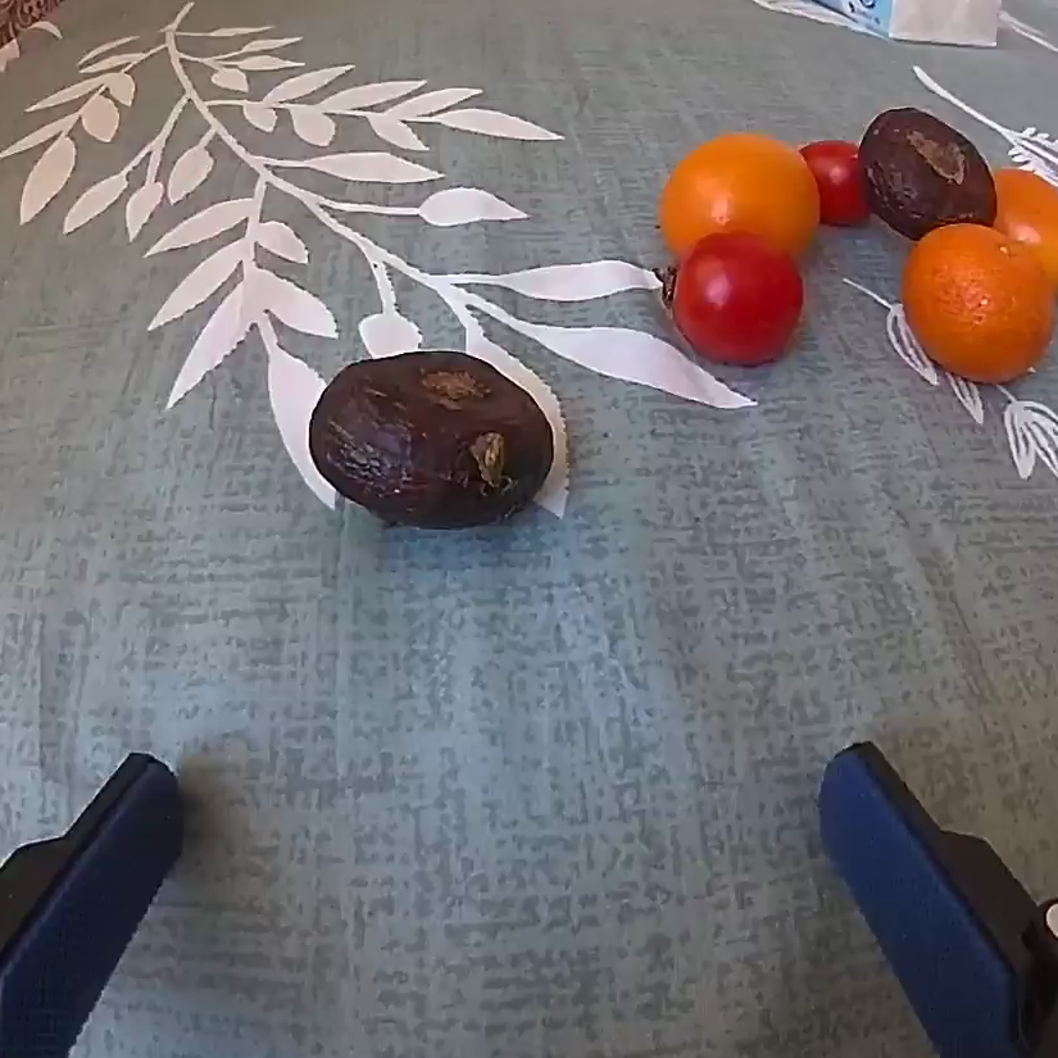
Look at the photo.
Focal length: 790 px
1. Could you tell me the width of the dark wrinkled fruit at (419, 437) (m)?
0.040 meters
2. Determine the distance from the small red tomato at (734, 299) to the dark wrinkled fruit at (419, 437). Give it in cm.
7.6 centimeters
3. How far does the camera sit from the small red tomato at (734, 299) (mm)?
153 millimeters
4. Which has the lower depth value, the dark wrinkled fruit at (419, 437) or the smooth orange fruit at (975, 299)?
The dark wrinkled fruit
